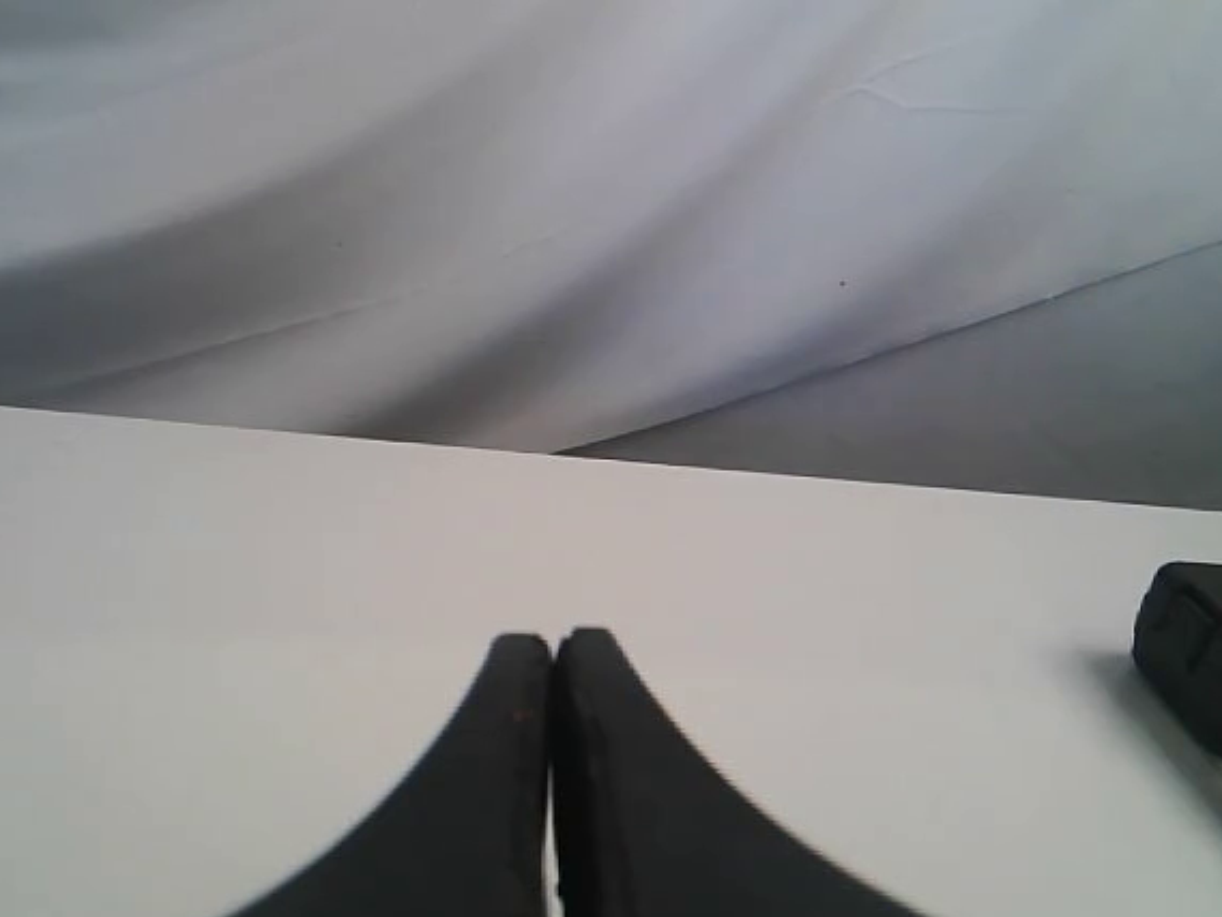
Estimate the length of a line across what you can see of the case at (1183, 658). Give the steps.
True size: about 7.4 cm
Opposite edges: (1183, 563), (1183, 729)
Size in the image = 729 - 563 = 166 px
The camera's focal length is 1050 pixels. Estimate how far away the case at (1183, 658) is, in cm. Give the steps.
Distance = focal length * true size / size in the image = 1050 * 7.4 / 166 = 46.8 cm
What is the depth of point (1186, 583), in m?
0.482
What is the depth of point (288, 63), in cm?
87.2
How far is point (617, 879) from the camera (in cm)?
6.8
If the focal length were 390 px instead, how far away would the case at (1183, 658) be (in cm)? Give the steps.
Distance = focal length * true size / size in the image = 390 * 7.4 / 166 = 17.4 cm
